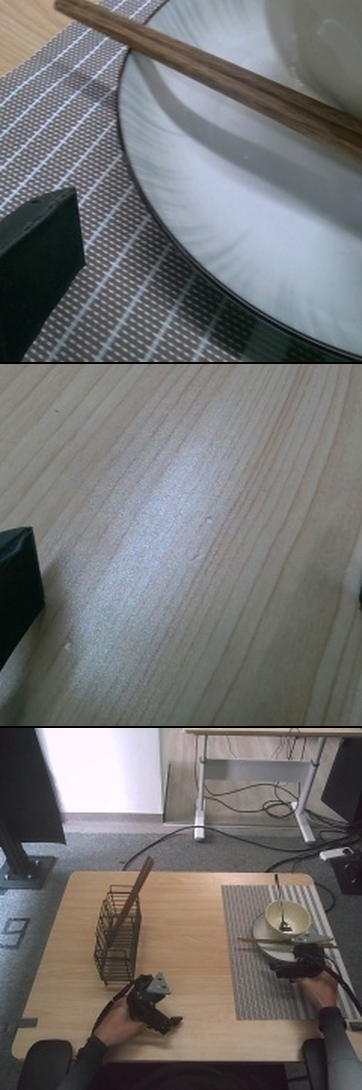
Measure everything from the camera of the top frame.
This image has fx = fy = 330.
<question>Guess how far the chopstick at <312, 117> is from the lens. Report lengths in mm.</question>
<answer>97 millimeters.</answer>
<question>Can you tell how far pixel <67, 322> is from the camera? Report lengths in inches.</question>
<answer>4.2 inches.</answer>
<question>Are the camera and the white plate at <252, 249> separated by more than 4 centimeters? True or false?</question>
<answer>True.</answer>
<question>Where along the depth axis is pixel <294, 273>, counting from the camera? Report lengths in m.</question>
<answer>0.099 meters.</answer>
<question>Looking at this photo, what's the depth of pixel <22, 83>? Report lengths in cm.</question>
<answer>16.2 centimeters.</answer>
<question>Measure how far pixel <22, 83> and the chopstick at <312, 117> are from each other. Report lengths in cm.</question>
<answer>13.5 centimeters.</answer>
